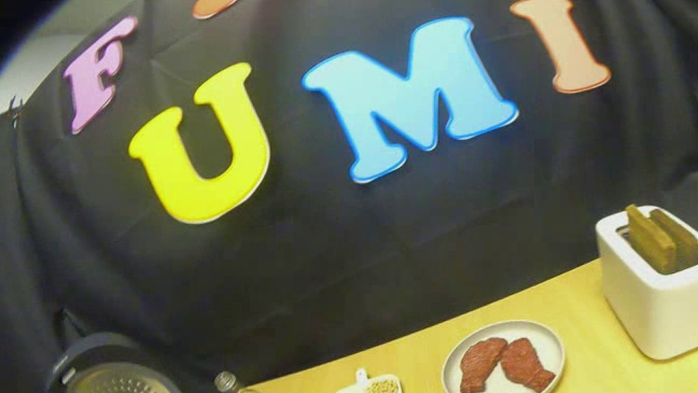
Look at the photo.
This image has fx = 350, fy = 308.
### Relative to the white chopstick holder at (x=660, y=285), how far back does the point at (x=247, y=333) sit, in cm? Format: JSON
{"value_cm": 47.0}

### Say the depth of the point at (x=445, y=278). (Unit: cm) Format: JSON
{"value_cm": 67.7}

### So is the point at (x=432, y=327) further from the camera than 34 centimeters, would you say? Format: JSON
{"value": true}

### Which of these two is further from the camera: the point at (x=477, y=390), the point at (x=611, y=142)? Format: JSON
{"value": "point at (x=611, y=142)"}

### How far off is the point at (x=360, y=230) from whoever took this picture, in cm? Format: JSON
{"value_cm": 68.2}

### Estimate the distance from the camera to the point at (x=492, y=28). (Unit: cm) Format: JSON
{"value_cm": 62.4}

